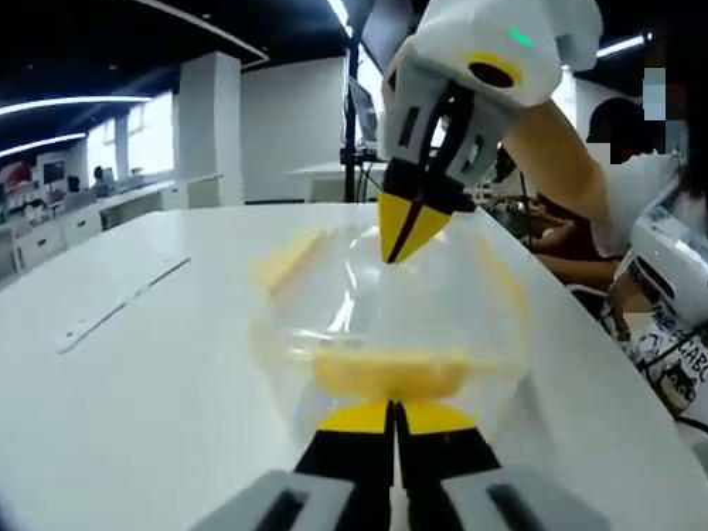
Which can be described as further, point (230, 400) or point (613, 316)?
point (613, 316)

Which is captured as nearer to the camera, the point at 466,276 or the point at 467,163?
the point at 467,163

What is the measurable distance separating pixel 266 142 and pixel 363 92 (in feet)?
14.818

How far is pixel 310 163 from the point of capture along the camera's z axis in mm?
4933

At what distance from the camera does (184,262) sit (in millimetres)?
448

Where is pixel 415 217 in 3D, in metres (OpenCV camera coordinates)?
(0.039, -0.031, 0.186)

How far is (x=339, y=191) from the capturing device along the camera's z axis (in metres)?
2.333

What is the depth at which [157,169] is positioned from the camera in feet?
15.435

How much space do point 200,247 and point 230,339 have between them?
340 millimetres

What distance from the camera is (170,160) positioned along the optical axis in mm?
4616

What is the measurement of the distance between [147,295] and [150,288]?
25 mm

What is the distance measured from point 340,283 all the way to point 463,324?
15.6 cm

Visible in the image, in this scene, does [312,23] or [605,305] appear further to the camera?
[312,23]

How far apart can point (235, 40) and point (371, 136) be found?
148.04 inches

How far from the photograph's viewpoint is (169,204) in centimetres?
255.1

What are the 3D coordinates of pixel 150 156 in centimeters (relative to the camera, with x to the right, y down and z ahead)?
(-409.8, -208.3, 462.1)

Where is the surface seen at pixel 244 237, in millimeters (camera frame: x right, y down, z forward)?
(-218, -55, 564)

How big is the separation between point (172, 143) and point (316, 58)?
3.041 metres

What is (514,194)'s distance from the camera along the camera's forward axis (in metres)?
1.704

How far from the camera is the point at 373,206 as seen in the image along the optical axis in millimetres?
786

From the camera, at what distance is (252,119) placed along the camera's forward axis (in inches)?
188.07

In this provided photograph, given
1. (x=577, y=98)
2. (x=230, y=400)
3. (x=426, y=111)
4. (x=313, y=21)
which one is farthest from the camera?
(x=577, y=98)

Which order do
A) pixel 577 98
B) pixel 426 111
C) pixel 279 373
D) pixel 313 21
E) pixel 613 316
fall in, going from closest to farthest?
1. pixel 426 111
2. pixel 279 373
3. pixel 613 316
4. pixel 313 21
5. pixel 577 98
